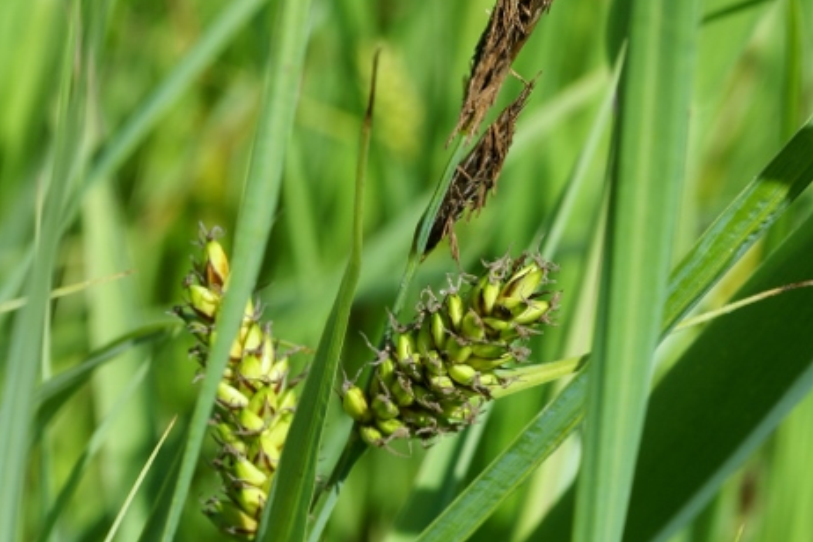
[request] Where along the depth axis is the green spikelet near (240, 396), counting from the camera? Roughly is fine.
[reply] 16cm.
[request] For this image, determine the depth of the spot at (678, 16). Roughly is fine.
[reply] 14cm.
[request] Now determine: the spot at (729, 423) or the curved grass blade near (609, 456), which is farther from the camera?
[reply] The spot at (729, 423).
[request] Let me check the distance from the curved grass blade near (609, 456) to the green spikelet near (240, 396). Roughly is fine.
[reply] 3cm.
[request] From where this photo was taken, how far away is the spot at (644, 194)? Roughly is fine.
[reply] 14cm.
